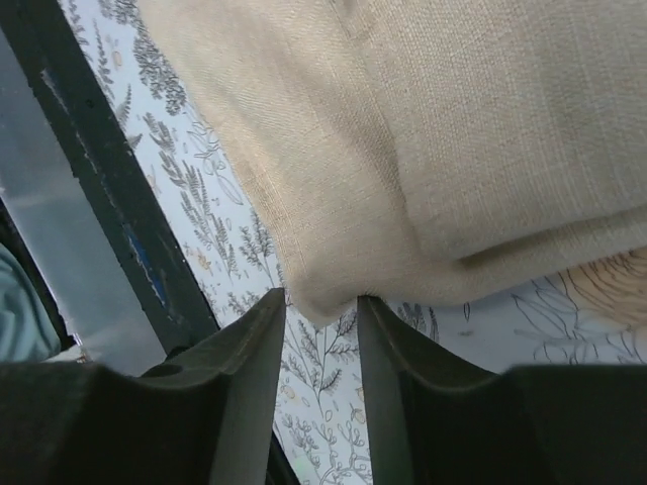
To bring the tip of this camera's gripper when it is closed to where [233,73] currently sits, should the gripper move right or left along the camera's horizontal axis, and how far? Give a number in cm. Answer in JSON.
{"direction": "left", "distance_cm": 3.4}

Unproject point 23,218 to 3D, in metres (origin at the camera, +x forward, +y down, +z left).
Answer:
(0.584, -0.042, 0.447)

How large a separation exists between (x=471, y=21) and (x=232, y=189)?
0.135 meters

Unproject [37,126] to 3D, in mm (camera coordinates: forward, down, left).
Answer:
(373, -114, 272)

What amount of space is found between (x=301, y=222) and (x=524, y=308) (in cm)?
8.2

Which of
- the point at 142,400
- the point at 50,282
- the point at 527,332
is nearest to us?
the point at 142,400

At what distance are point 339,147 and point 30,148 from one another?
43.3 cm

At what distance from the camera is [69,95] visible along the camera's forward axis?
29.5 centimetres

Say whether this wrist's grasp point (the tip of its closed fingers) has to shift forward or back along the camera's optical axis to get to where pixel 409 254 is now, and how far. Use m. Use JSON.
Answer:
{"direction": "back", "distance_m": 0.025}

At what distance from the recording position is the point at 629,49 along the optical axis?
76 mm

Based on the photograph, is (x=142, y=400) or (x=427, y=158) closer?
(x=142, y=400)

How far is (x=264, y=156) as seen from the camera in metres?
0.163

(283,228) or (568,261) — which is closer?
(568,261)

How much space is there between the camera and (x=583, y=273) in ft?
0.347

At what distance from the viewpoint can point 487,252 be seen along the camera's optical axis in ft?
0.362

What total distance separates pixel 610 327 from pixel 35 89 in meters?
0.428

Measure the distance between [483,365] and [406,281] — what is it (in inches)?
1.70

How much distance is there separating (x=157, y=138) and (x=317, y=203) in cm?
13.6

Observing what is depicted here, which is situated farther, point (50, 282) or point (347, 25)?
point (50, 282)

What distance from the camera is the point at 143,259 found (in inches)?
12.46

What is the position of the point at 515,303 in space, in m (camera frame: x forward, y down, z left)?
(0.122, 0.018, -0.059)

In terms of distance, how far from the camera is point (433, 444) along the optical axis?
0.061 metres

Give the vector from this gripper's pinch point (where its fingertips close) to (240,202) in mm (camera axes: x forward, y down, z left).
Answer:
(50, -41, 41)

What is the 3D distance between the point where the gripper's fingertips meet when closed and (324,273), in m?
0.010

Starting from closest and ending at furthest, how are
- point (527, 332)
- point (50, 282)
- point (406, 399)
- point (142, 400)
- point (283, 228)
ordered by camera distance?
point (142, 400), point (406, 399), point (527, 332), point (283, 228), point (50, 282)

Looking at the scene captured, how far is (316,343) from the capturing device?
200 millimetres

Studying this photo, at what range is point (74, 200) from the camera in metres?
0.382
